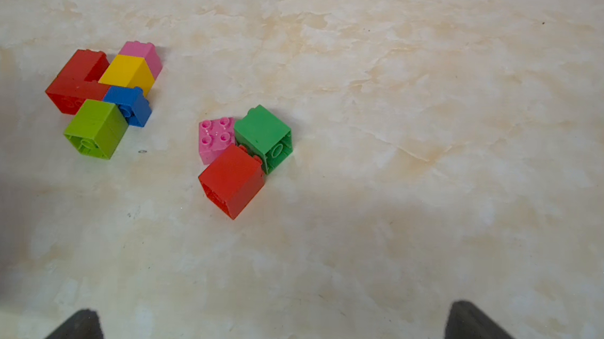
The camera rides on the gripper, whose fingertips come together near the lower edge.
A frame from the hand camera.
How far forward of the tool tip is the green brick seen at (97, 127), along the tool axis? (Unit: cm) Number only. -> 21.6
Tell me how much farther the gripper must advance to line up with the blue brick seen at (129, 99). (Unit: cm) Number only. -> 24.2
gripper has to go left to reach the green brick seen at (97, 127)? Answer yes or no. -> yes
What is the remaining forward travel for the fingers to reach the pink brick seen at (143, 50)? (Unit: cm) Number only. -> 30.0
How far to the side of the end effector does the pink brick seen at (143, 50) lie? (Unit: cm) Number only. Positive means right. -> -13.8
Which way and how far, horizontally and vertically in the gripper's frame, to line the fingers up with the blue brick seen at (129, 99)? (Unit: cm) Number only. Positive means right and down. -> (-13.6, 4.1)
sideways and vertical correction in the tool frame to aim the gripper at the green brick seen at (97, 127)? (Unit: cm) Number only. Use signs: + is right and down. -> (-15.8, 5.6)
